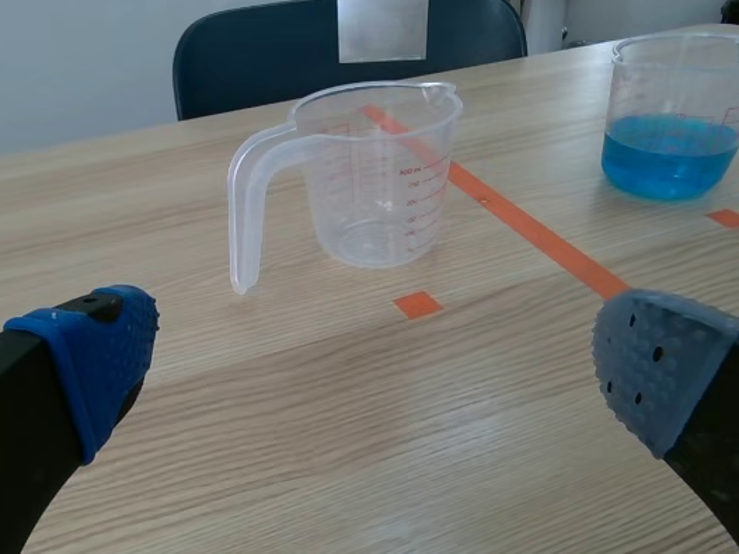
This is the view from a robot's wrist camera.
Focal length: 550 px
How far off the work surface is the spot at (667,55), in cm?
Its height is 7.8 cm.
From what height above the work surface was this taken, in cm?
The camera is at 18.6 cm.
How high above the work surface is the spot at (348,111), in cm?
It's 8.1 cm up.
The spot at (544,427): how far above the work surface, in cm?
It's 0.0 cm up.
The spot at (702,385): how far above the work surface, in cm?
It's 12.3 cm up.
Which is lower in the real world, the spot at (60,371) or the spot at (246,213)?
It's the spot at (246,213).
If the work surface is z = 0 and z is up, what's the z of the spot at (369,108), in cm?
Its height is 8.1 cm.
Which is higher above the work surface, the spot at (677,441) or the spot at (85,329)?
The spot at (85,329) is higher.
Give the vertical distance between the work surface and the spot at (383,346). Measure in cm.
It's 0.0 cm up.
